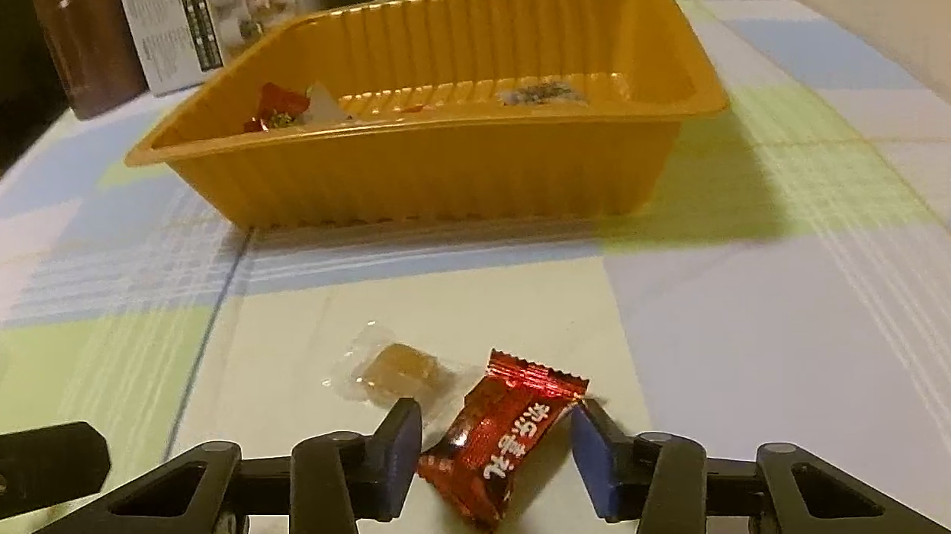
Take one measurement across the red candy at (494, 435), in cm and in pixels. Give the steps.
Physical size ≈ 4.9 cm
Endpoints: (449, 505), (542, 365)
Size in pixels = √((542 − 449)² + (505 − 365)²) = 168 px
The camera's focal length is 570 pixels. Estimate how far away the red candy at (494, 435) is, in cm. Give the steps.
Depth = focal length × physical size / size in pixels = 570 × 4.9 / 168 = 16.6 cm
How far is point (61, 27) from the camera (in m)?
0.44
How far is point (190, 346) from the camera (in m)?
0.23
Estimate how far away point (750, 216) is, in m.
0.24
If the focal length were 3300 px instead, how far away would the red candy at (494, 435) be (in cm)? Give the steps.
Depth = focal length × physical size / size in pixels = 3300 × 4.9 / 168 = 96.3 cm
